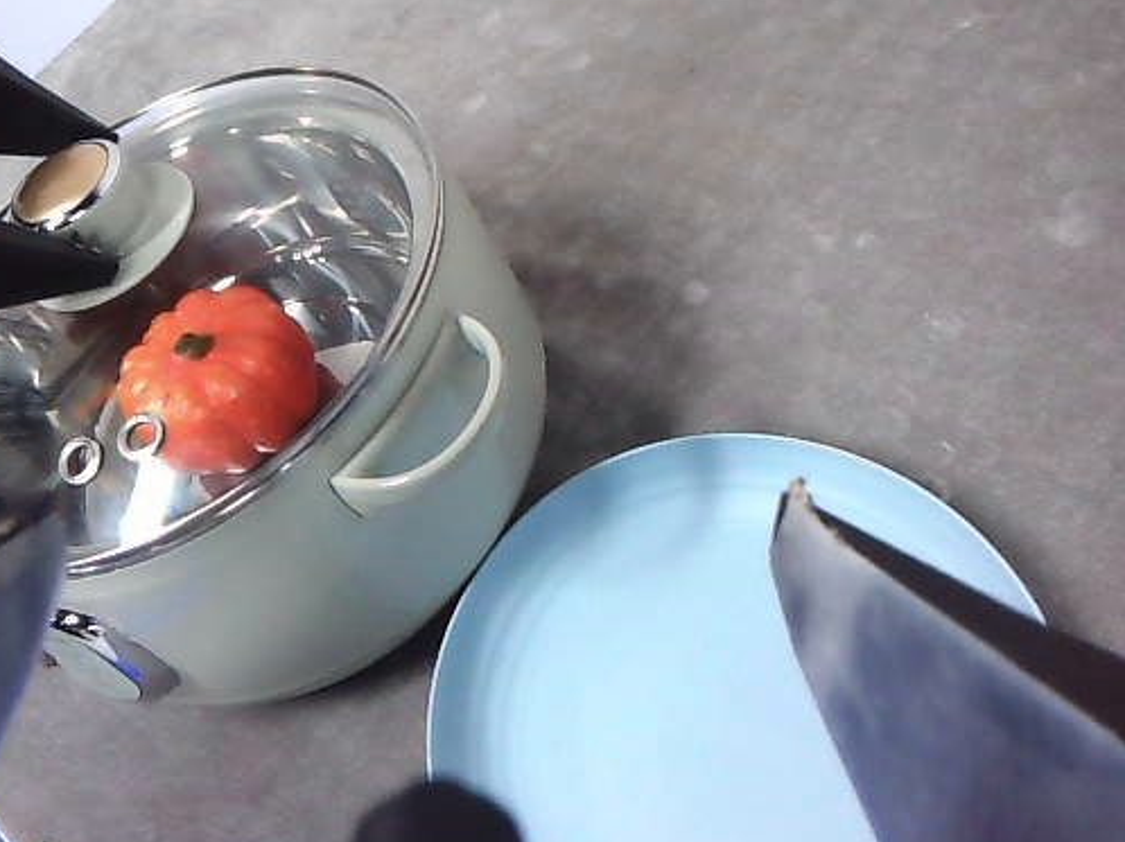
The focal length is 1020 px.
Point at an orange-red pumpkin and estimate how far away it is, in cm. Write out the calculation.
Position in the image: (220, 375)
Opposite edges: (166, 431), (291, 317)
Size in the image = √((291 − 166)² + (431 − 317)²) = 169 px
True size ≈ 6.8 cm
Depth = focal length × true size / size in the image = 1020 × 6.8 / 169 = 41.0 cm
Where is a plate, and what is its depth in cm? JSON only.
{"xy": [676, 664], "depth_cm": 8.7}
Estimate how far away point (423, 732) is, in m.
0.390
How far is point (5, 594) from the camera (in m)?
0.093
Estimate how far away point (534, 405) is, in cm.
39.9
